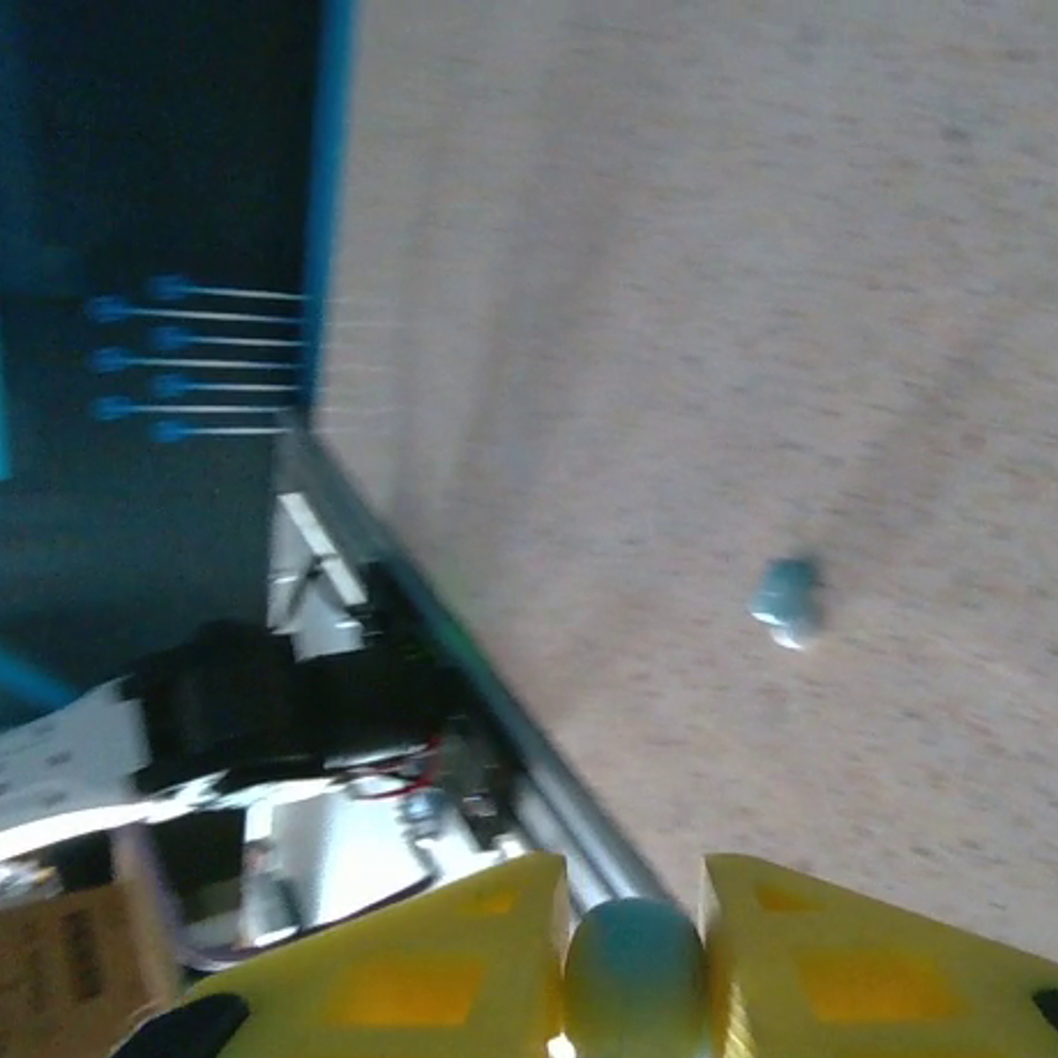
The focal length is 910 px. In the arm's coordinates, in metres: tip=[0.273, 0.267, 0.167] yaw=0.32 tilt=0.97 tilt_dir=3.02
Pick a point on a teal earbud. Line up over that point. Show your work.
Teal earbud: at (635, 992)
Spot straight below the gripper: (634, 897)
Offset right in the image ≈ 0.008 m
Offset up in the image ≈ -0.004 m
Image right, in the arm's axes = (cos(yaw), sin(yaw)) = (cos(0.32), sin(0.32)) = (0.949, 0.315)
Image up, in the arm's axes = (-sin(yaw), cos(yaw)) = (-0.315, 0.949)
Move = offset right × image right + offset up × image up = 0.008 × (0.949, 0.315) + (-0.004) × (-0.315, 0.949) = (0.009, -0.001) m
Target = tip + move = (0.273, 0.267) + (0.009, -0.001) = (0.282, 0.266) m
Distance to move = √(0.009² + (-0.001)²) = 0.009 m
Lined up before the move (within 0.02 m)? 0.009 < 0.02, so yes
